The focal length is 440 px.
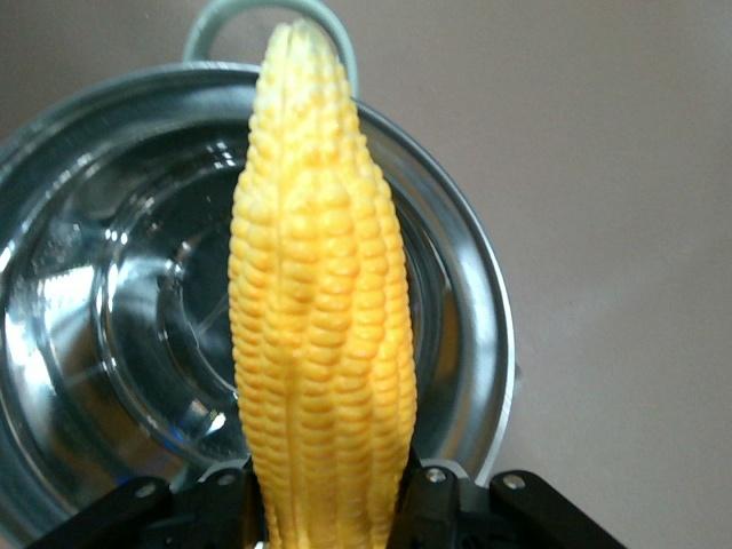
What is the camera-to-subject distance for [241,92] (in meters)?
0.163

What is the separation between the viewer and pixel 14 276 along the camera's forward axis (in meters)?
0.166

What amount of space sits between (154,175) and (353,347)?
143mm

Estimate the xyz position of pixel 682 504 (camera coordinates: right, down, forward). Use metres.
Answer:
(0.244, 0.178, 0.341)

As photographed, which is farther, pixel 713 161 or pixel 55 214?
pixel 713 161

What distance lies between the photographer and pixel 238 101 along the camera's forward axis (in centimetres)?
16.6

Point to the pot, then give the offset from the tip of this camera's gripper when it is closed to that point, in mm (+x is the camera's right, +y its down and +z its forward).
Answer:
(486, 344), offset (61, -31, 24)

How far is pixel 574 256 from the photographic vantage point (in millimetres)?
316

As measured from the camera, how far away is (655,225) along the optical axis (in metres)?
0.316

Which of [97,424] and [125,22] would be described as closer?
[97,424]

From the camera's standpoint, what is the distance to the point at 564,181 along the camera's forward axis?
0.311 meters

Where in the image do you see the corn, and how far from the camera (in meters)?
(321, 310), 0.092 meters

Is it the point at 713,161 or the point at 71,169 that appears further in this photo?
the point at 713,161

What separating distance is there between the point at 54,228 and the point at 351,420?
15.1 cm

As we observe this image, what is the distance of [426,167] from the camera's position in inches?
7.14

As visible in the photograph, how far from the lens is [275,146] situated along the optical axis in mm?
87

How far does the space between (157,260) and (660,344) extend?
0.346 m

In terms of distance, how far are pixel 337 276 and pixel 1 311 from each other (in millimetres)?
150

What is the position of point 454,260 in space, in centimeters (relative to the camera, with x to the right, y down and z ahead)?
(3.5, -0.7, 18.2)
